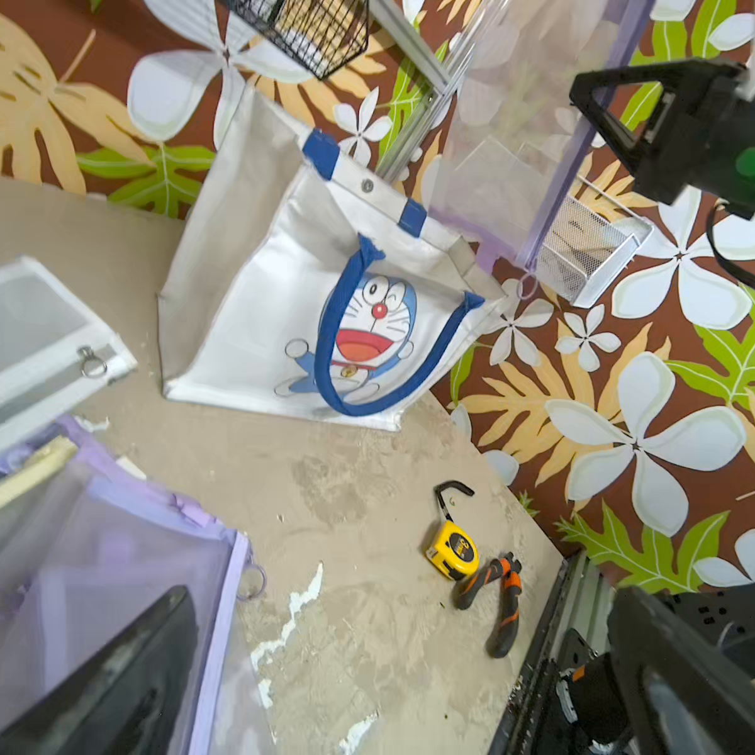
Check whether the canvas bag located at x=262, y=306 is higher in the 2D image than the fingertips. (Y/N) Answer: Y.
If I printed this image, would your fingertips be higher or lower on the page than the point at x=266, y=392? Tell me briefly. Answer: In the image, the fingertips appear lower than the point at x=266, y=392.
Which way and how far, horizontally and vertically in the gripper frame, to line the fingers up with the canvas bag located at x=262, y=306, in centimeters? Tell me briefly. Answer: Move 12.6 centimeters to the left and 3.2 centimeters down.
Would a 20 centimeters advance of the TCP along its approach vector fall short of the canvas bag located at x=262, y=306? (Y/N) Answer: Y
